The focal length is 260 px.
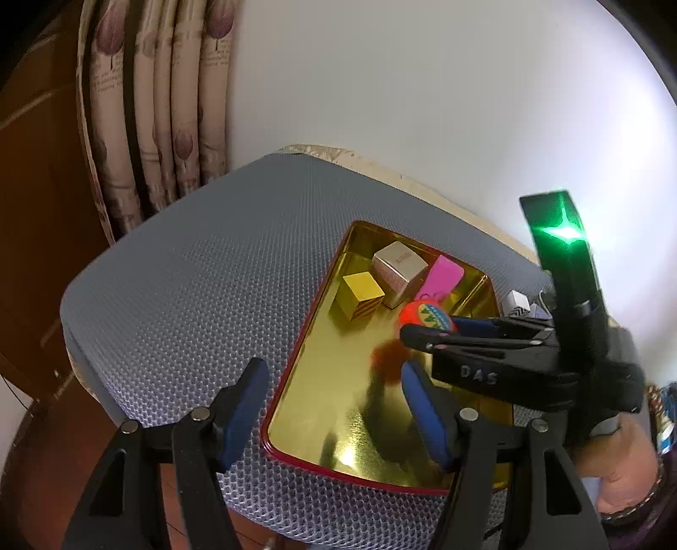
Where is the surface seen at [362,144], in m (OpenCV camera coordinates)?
(0.061, -0.341, 0.523)

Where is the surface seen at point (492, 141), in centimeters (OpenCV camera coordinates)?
(31.7, -30.7, 38.9)

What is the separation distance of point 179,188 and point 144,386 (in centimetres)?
65.4

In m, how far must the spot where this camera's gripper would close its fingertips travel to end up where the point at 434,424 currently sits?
0.064

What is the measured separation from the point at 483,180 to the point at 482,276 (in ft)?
1.059

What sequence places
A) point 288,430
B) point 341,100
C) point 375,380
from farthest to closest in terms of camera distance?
point 341,100, point 375,380, point 288,430

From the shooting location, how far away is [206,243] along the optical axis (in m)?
0.290

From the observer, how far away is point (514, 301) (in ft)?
0.973

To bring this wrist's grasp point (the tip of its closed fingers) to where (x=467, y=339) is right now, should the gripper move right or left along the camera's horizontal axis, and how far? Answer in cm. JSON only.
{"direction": "right", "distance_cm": 7.7}

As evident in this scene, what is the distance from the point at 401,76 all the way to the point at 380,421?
22.93 inches

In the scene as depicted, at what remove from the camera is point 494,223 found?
50.4cm

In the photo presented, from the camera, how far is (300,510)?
0.140 m

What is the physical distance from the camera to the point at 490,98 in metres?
0.329

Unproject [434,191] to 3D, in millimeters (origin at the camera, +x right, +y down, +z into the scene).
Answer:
(220, -228, 523)

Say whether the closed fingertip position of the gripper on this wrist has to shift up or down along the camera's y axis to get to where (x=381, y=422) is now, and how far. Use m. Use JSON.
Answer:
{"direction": "down", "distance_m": 0.072}

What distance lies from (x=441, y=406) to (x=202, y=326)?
215 mm

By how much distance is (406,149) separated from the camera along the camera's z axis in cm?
49.0

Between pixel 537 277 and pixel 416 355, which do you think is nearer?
pixel 416 355

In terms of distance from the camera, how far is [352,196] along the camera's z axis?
16.85 inches

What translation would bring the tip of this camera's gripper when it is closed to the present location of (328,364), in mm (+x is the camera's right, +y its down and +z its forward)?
(-6, 26, 89)

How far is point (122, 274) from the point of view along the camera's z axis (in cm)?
23.2

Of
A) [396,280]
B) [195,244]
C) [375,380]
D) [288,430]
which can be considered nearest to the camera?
[288,430]

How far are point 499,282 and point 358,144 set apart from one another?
42.3cm

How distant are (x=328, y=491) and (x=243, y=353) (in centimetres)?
13.7

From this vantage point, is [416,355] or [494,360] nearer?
[494,360]

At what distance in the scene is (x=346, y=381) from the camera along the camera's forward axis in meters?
0.213

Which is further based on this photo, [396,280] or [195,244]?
[195,244]
